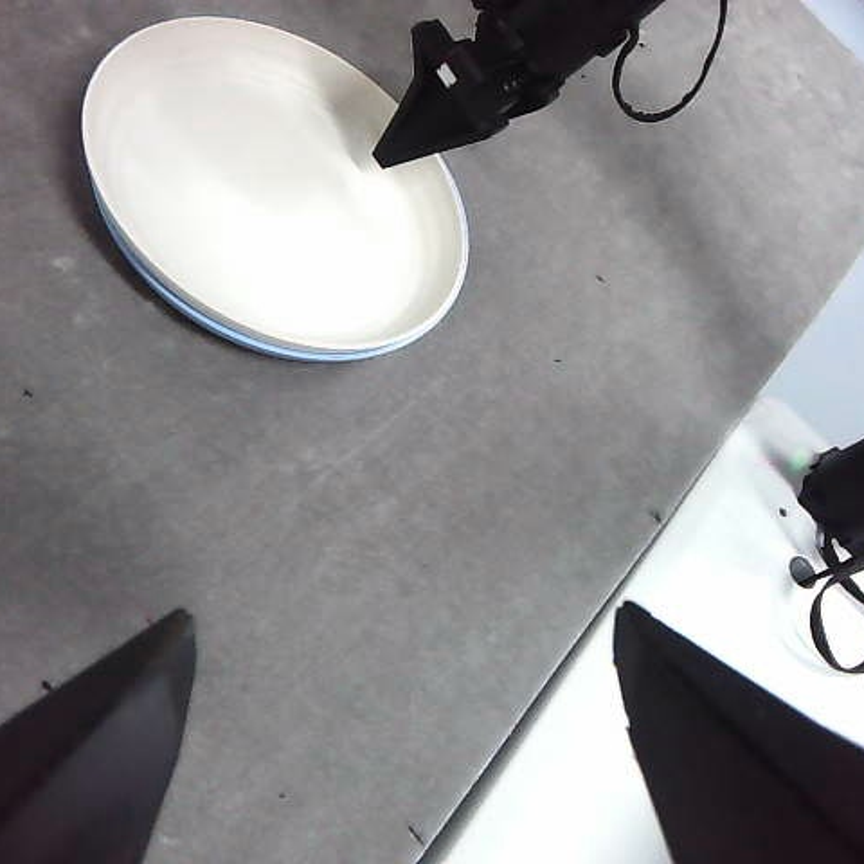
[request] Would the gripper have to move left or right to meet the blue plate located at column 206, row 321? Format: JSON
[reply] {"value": "left"}
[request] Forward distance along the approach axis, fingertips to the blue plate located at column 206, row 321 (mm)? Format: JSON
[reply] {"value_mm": 272}
